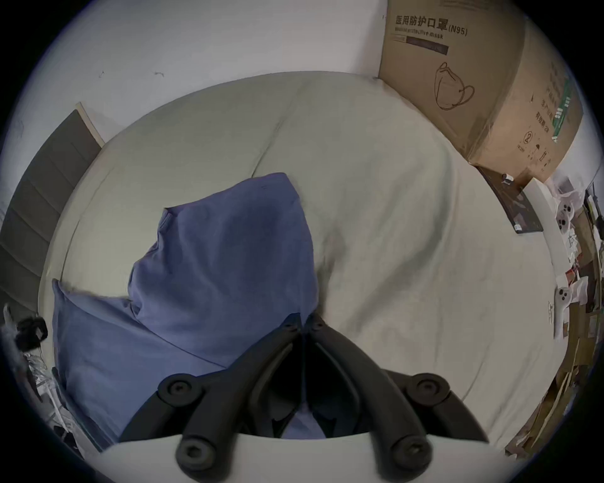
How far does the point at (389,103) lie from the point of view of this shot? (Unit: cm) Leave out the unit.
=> 32.0
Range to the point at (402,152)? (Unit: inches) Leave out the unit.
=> 8.6
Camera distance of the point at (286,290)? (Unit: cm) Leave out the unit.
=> 14.2
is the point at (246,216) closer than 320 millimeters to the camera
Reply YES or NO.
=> YES
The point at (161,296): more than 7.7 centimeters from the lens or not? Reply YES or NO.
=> YES
